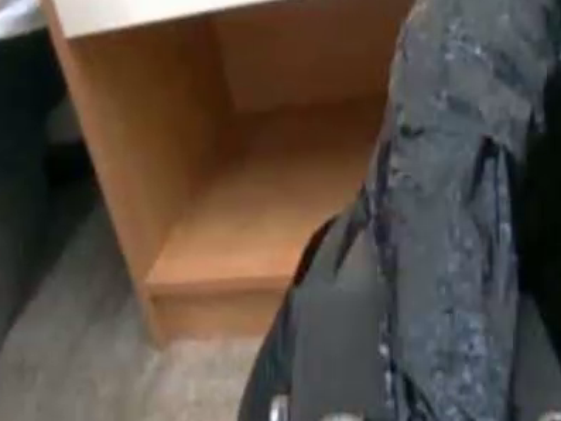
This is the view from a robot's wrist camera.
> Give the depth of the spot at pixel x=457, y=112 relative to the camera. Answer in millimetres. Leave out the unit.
117
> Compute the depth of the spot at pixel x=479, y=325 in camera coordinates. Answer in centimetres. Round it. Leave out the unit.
10
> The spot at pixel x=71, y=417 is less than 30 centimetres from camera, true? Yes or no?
no
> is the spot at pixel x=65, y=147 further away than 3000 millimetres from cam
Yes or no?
no
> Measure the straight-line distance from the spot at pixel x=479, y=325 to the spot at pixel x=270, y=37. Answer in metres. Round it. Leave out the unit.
0.86
